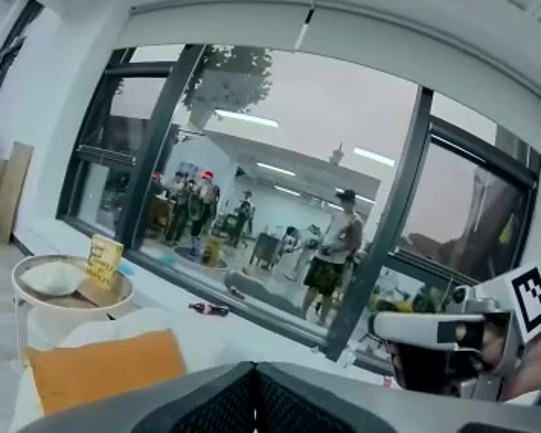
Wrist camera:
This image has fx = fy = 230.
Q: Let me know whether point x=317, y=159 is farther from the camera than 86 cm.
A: Yes
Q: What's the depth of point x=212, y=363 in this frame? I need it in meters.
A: 0.779 m
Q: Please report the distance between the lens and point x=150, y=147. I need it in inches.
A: 60.4 in
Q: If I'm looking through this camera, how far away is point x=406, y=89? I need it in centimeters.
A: 130.3 cm
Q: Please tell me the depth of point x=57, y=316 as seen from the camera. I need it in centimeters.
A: 61.2 cm
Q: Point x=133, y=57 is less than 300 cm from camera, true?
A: Yes
